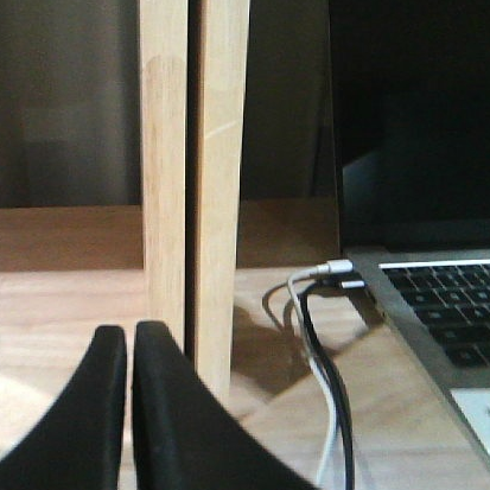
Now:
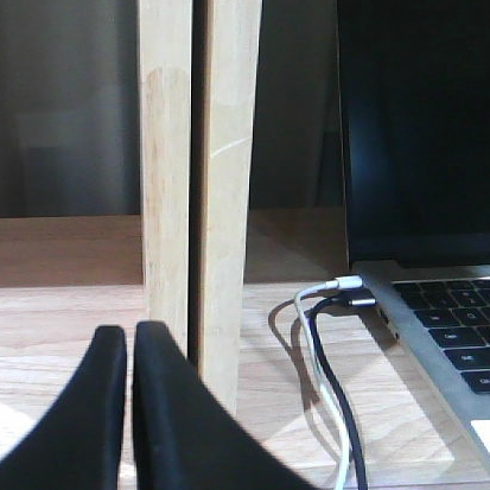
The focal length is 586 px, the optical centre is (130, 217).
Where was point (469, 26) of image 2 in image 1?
[456, 22]
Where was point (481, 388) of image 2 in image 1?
[461, 362]
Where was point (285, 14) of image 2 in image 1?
[281, 11]
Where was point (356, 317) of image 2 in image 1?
[345, 298]
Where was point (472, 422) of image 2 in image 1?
[453, 393]
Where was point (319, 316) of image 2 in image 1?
[310, 297]
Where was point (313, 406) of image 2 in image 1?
[303, 379]
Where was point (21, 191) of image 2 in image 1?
[26, 183]
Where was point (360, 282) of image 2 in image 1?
[350, 267]
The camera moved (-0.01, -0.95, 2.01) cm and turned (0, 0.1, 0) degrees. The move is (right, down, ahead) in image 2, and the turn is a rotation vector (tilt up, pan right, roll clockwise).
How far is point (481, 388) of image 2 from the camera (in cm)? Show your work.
Same point in image 1: (461, 362)
Lens distortion: too large to triangulate
Depth ≈ 32.2 cm
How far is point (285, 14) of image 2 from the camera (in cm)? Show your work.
Same point in image 1: (281, 11)
Lens distortion: small
Corrected for the turn = (281, 11) rotated by (0, -0.1, 0) degrees = (280, 11)
Parallax in x = 280 − 285 = -5 px, too small to triangulate
Depth ≈ 55.1 cm
